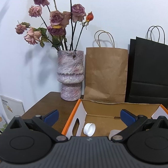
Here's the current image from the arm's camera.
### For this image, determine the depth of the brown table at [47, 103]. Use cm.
Its depth is about 44.0 cm.

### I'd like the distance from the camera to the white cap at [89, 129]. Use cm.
Somewhere near 25.6 cm.

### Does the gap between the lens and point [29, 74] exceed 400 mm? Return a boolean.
true

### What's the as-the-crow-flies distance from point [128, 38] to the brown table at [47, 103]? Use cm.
Roughly 52.6 cm in a straight line.

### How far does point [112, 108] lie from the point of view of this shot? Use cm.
Point [112, 108] sits about 33.5 cm away.

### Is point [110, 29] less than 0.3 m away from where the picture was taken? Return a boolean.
false

